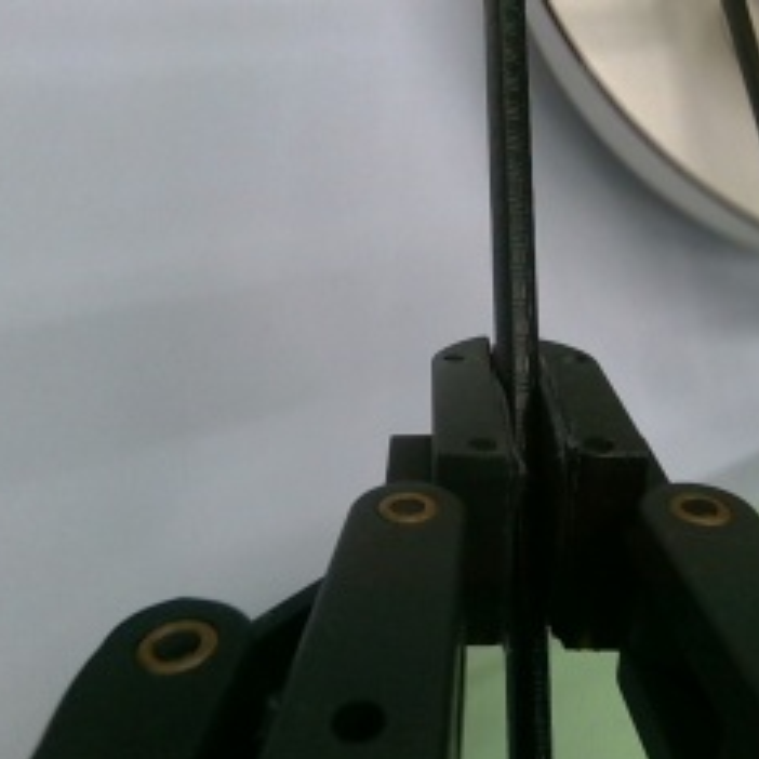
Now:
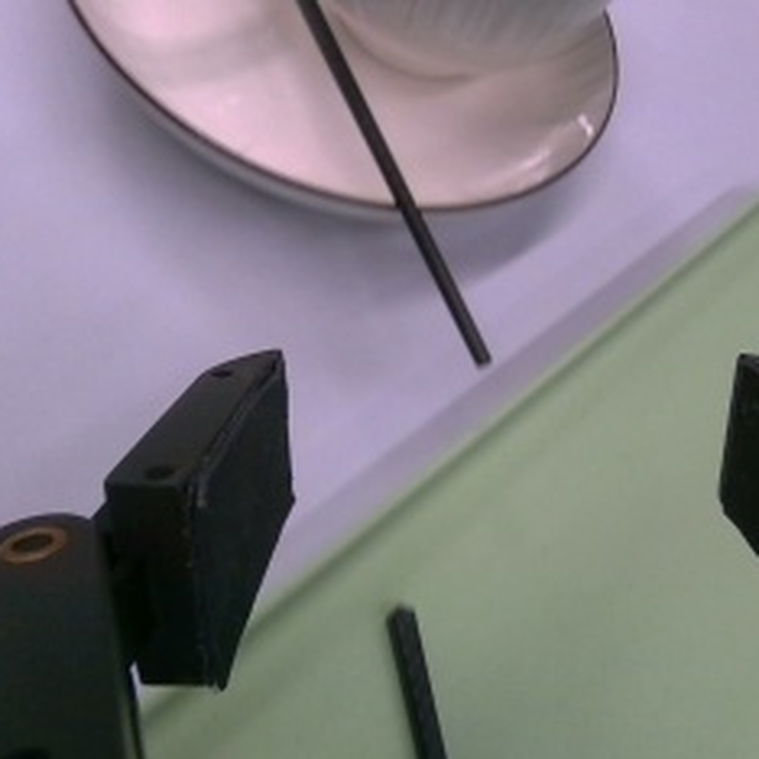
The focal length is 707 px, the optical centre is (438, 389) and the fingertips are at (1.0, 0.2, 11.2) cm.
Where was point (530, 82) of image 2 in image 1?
out of view
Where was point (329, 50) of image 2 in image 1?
[743, 52]
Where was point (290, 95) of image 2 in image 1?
[666, 93]
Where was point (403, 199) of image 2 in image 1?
out of view
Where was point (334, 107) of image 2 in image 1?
[707, 113]
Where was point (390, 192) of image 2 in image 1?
out of view
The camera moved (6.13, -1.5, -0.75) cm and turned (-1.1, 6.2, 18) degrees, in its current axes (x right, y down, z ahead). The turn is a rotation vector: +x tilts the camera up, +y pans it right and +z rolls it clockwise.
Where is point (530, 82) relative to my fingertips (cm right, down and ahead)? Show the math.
Match in image 1: out of view, so can't triangulate
Depth ≈ 25.0 cm
Right of the camera = (x − centre x) × depth / focal length = (530 − 438) × 25.0 / 707 = 3.3 cm
Down from the camera = (y − centre y) × depth / focal length = (82 − 389) × 25.0 / 707 = -10.9 cm
Offset = (right, down, depth) − fingertips = (3.3, -10.9, 25.0) − (1.0, 0.2, 11.2) = (2.3, -11.1, 13.8) cm
If I closed now, would that point be between the fingertips? no
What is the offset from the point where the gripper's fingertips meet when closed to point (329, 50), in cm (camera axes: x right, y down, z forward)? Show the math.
Match in image 1: (743, 52)
Lens distortion: small
Without the rotation = (743, 52) rotated by (1.1, -6.2, -18) degrees = (543, -18)
Parallax in x = 543 − 329 = 214 px
Pixels from centre = 543 − 438 = 105 px
Depth = (focal length × move right − pixels from centre × move ahead) / parallax = (707 × 6.13 − 105 × (-0.75)) / 214 = (4333.91 − (-78.75)) / 214 = 4412.66 / 214 = 20.6 cm
Right of the camera = (x − centre x) × depth / focal length = (329 − 438) × 20.6 / 707 = -3.2 cm
Down from the camera = (y − centre y) × depth / focal length = (50 − 389) × 20.6 / 707 = -9.9 cm
Offset = (right, down, depth) − fingertips = (-3.2, -9.9, 20.6) − (1.0, 0.2, 11.2) = (-4.2, -10.1, 9.4) cm
If I closed now, would that point be between the fingertips? no
